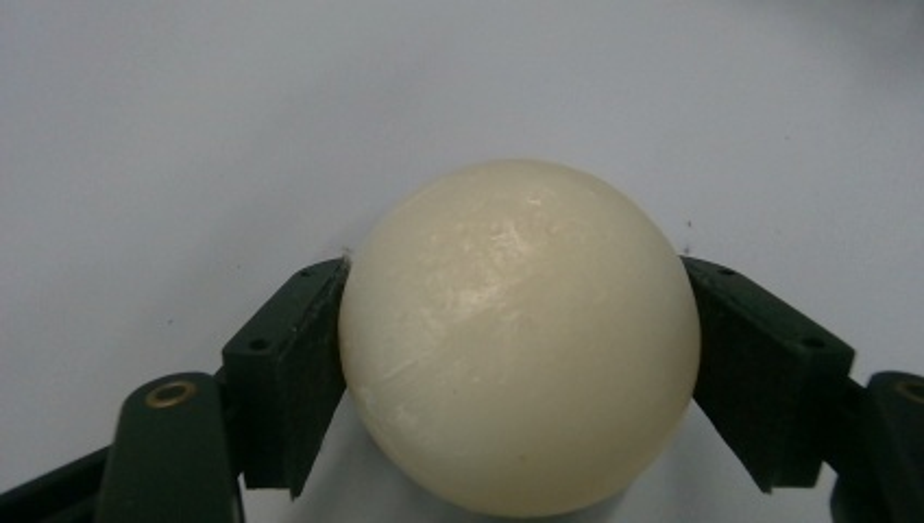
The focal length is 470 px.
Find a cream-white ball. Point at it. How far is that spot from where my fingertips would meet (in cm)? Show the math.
Where the fingertips would meet: at (502, 293), depth ≈ 11.4 cm
Cream-white ball: at (521, 321), depth ≈ 7.0 cm
Forward = object depth − fingertip depth = 7.0 − 11.4 = -4.4 cm
Right of the fingertips ≈ -0.1 cm
Down from the fingertips ≈ 0.1 cm
Total distance = √(forward² + right² + down²) = √((-4.4)² + (-0.1)² + 0.1²) = 4.4 cm
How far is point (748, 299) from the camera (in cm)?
7.9
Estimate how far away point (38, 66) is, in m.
0.15
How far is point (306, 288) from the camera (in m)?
0.08
